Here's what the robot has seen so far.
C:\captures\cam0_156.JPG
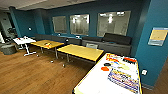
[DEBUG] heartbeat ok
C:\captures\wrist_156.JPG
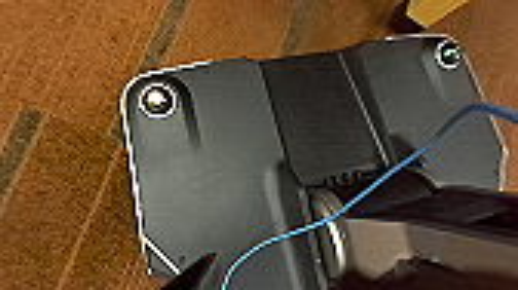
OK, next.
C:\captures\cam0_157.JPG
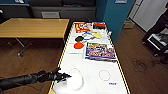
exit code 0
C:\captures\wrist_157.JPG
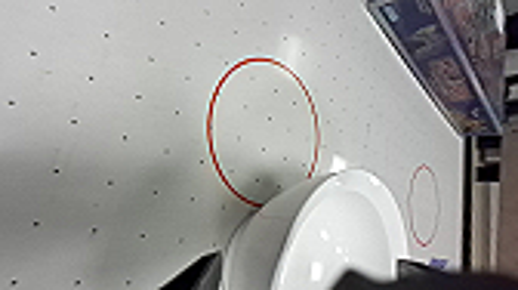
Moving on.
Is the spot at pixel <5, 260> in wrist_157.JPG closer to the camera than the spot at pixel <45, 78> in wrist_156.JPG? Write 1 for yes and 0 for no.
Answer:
1
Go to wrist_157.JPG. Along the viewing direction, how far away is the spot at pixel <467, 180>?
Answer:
About 59.5 cm
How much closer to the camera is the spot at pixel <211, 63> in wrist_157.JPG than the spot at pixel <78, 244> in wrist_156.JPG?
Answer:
42.8 cm
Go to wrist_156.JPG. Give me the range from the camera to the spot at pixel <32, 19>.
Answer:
About 65.5 cm
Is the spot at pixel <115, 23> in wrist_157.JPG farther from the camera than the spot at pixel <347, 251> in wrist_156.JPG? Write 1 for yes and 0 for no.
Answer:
0
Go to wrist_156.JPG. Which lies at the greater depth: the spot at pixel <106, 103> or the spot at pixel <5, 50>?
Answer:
The spot at pixel <106, 103>
